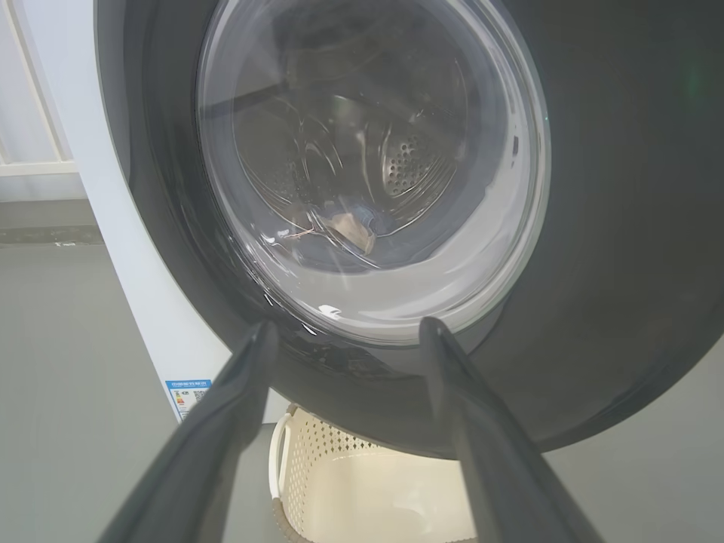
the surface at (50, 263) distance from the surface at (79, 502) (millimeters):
859
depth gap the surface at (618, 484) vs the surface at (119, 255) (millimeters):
110
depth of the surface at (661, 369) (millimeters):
200
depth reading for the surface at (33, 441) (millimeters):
586
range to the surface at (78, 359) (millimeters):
757
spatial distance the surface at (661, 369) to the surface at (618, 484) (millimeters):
505
